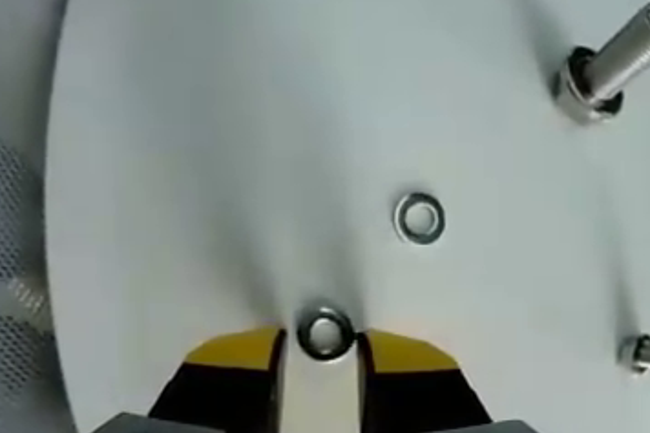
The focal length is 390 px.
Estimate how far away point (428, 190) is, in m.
0.137
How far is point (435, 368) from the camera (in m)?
0.083
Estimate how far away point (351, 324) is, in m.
0.123
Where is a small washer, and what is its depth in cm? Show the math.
Pixel: (419, 216)
Endpoints: (419, 192), (419, 243)
Span in the image = 243 - 192 = 51 px
Physical span ≈ 1.8 cm
Depth = focal length * physical span / span in the image = 390 * 1.8 / 51 = 13.8 cm
